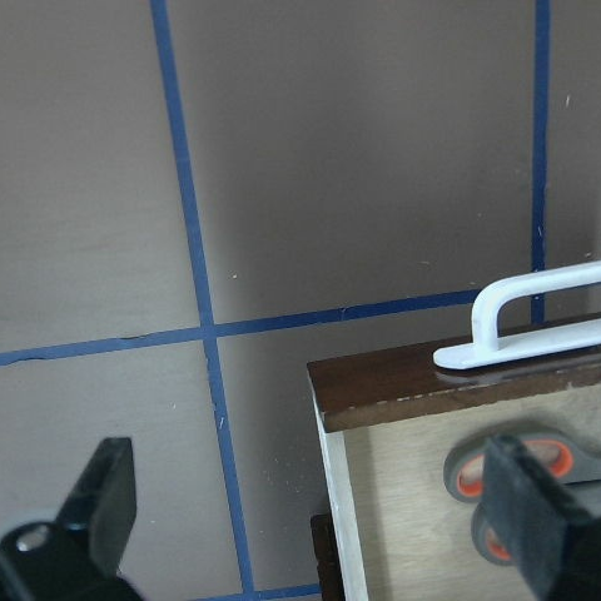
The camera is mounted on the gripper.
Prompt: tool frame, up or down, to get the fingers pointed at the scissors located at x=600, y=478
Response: Down

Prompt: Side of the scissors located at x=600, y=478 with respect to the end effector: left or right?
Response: Right

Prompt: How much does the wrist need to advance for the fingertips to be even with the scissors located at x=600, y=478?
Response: Roughly 150 mm

